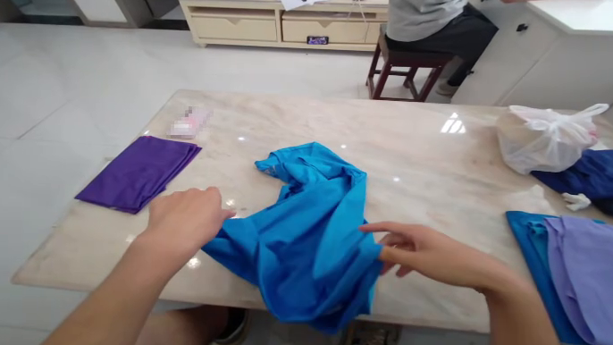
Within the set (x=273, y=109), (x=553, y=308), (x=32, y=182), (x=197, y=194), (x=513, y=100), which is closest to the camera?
(x=197, y=194)

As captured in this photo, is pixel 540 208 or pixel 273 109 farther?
pixel 273 109

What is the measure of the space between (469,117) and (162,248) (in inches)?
33.84

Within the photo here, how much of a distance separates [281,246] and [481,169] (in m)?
0.533

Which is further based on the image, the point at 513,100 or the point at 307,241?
the point at 513,100

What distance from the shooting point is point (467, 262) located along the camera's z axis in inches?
12.28

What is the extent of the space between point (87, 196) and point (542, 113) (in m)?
1.014

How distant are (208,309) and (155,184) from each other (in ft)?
1.151

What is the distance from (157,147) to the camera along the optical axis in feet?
2.239

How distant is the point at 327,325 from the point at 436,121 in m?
0.681

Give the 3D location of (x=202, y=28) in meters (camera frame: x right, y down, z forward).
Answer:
(-0.731, -1.332, 1.723)

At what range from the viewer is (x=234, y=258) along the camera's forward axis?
504mm

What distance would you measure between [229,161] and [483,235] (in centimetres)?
56.8

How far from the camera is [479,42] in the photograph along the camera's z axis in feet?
3.425

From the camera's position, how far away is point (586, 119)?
23.31 inches

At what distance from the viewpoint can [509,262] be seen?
54.8 cm

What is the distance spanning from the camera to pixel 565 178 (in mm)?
625

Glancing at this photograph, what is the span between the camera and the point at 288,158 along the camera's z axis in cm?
66.6

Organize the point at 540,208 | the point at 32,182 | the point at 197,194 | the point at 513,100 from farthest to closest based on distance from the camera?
the point at 32,182 → the point at 513,100 → the point at 540,208 → the point at 197,194

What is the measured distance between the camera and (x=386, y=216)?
59.6 centimetres

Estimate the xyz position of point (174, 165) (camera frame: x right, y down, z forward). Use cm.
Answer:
(-30.9, -2.8, 65.2)

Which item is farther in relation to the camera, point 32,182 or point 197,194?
point 32,182

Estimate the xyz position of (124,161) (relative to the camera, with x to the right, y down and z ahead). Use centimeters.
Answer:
(-43.4, -4.0, 66.1)
